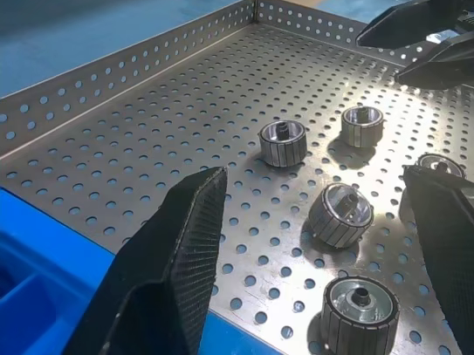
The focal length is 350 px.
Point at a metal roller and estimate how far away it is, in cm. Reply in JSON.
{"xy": [340, 215], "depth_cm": 20.3}
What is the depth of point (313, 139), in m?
0.299
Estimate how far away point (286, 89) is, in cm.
36.2
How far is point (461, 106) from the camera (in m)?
0.368
